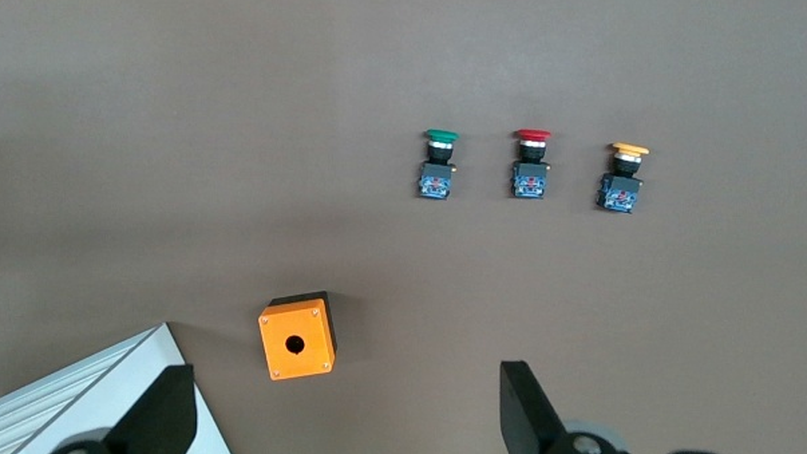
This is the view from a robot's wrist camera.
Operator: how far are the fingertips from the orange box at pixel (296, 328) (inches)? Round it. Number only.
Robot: 18
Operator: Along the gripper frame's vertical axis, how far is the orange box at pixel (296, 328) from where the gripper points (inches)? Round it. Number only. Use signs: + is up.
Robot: -6
